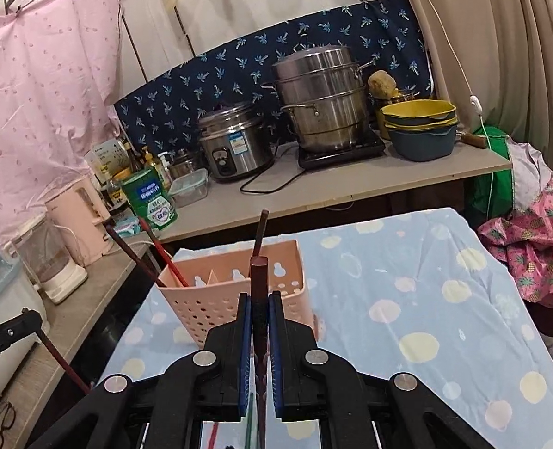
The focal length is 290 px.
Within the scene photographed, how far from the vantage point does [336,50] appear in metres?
0.715

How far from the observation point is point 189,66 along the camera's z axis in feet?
3.506

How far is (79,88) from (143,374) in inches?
46.10

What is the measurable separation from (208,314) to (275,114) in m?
1.024

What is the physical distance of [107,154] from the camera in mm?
1131

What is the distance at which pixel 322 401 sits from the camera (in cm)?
6.3

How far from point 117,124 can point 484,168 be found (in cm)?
152.3

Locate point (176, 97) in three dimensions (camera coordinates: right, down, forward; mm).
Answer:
(-446, -581, 1154)

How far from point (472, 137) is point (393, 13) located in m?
0.595

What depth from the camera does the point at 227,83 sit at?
1105 millimetres

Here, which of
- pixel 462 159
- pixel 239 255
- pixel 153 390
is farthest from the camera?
pixel 462 159

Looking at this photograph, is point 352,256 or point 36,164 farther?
point 36,164

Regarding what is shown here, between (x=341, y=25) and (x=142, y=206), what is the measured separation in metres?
1.015

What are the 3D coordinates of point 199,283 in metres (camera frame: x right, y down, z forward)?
(-0.111, 0.084, 0.396)

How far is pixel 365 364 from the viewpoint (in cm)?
32.1

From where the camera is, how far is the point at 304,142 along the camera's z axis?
898mm

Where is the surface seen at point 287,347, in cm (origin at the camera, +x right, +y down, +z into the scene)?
(0.4, 3.7, 8.2)

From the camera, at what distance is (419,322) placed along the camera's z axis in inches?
13.75

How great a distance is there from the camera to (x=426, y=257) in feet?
1.490

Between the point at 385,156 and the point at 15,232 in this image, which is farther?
the point at 385,156

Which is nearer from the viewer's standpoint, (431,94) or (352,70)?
(352,70)

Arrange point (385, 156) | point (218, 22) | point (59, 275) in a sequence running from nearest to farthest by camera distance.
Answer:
point (59, 275) → point (385, 156) → point (218, 22)

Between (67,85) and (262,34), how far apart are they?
846 mm
